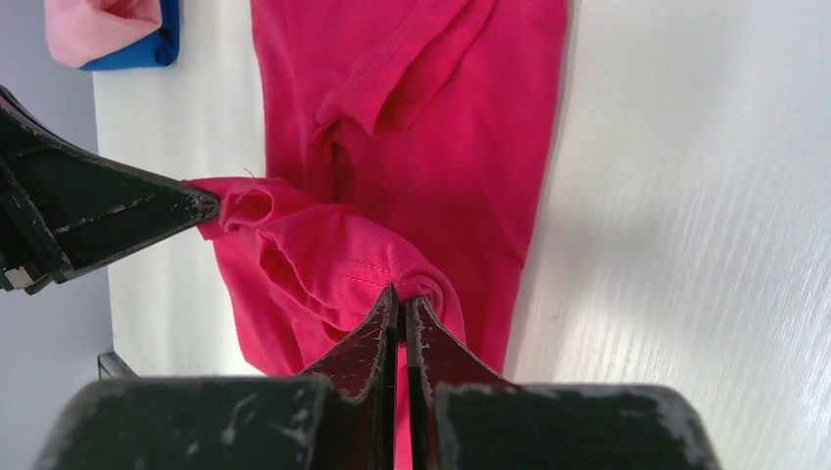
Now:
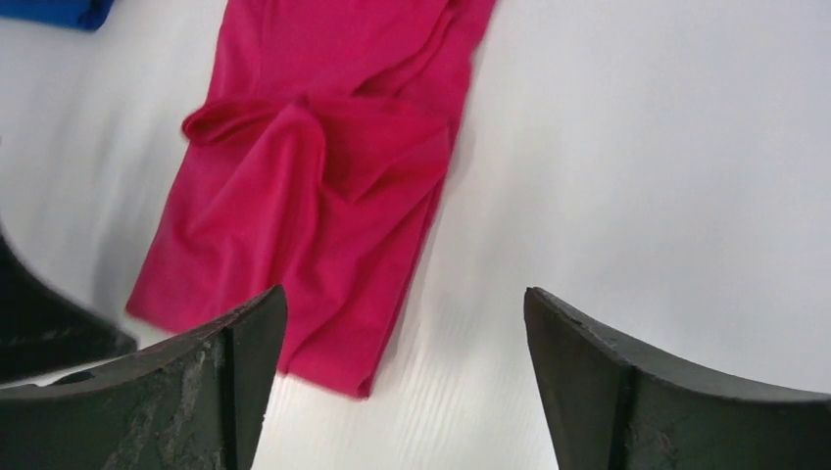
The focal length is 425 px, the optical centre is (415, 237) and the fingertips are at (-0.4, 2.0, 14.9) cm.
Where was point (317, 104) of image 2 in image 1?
[353, 145]
